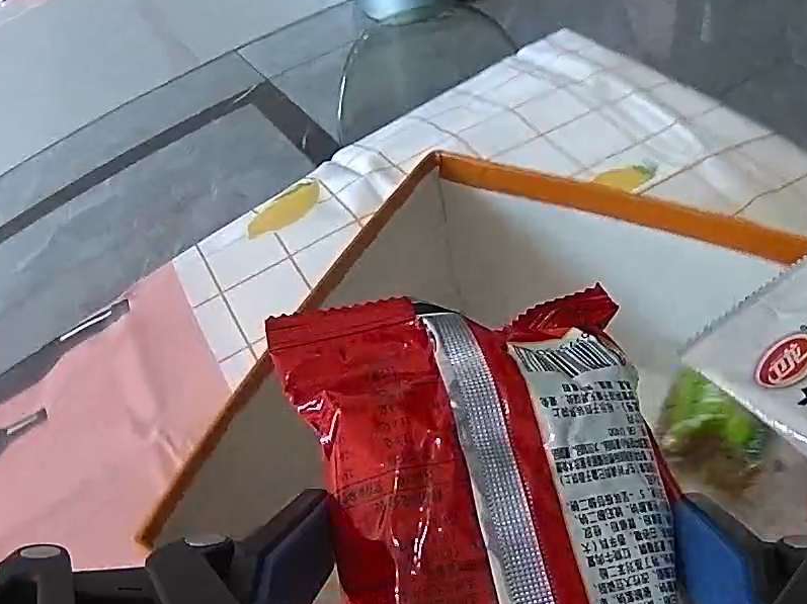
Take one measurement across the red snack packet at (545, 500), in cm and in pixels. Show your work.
Real size ≈ 6.2 cm
Endpoints: (336, 557), (666, 468)
Apparent size = √((666 − 336)² + (557 − 468)²) = 342 px
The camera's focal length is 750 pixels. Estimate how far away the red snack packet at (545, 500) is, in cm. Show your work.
Distance = focal length × real size ÷ apparent size = 750 × 6.2 ÷ 342 = 13.6 cm
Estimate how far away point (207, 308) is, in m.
0.42
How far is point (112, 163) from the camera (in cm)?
127.9
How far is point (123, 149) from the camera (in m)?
1.31
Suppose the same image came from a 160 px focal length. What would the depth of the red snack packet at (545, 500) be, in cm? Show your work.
Distance = focal length × real size ÷ apparent size = 160 × 6.2 ÷ 342 = 2.9 cm
